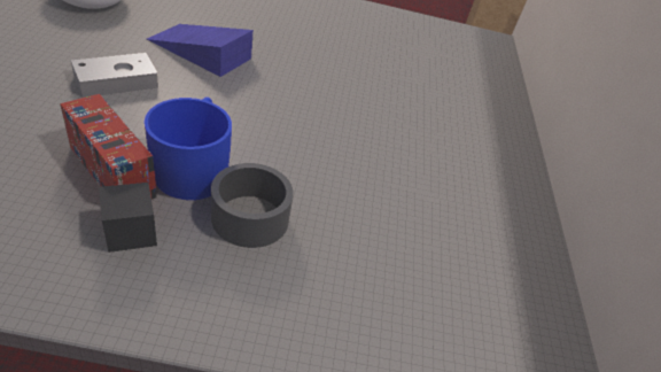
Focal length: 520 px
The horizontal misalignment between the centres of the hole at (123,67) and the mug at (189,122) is 0.22m.
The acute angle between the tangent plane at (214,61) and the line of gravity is 0°.
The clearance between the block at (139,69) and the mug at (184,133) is 0.13m.
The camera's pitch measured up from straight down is 48°.
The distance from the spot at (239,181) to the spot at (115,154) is 0.14m.
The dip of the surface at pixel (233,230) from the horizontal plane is 90°.
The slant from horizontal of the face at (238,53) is 90°.
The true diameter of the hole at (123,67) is 0.03m.
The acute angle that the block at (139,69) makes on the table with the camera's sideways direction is 29°.
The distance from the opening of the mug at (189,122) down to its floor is 0.08m.
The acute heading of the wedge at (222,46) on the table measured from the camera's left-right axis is 31°.
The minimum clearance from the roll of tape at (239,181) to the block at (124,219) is 0.06m.
